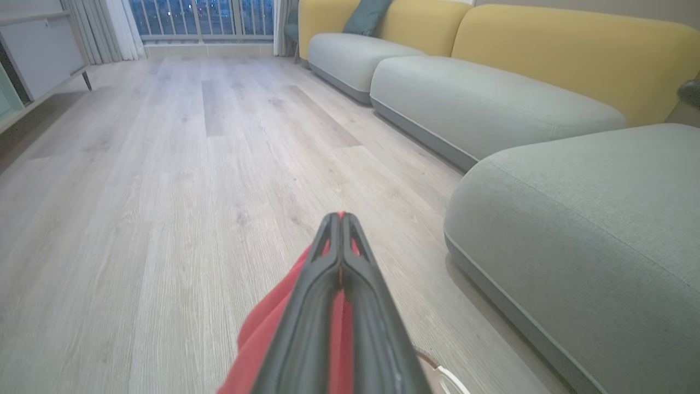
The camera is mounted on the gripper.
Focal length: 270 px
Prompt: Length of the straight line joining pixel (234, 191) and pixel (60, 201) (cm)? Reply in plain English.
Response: The estimated distance from pixel (60, 201) to pixel (234, 191) is 58.6 centimetres.

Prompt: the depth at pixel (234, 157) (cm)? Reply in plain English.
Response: The estimated depth of pixel (234, 157) from the camera is 123.1 centimetres.

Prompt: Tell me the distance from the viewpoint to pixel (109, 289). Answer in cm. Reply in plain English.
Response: Pixel (109, 289) has a depth from the camera of 64.3 centimetres.

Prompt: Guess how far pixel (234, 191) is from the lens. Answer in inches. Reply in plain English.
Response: Seen from the camera, pixel (234, 191) lies at a depth of 40.0 inches.

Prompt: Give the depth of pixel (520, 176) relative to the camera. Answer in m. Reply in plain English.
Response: The estimated depth of pixel (520, 176) from the camera is 0.545 metres.

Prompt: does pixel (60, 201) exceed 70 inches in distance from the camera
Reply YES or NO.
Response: NO.

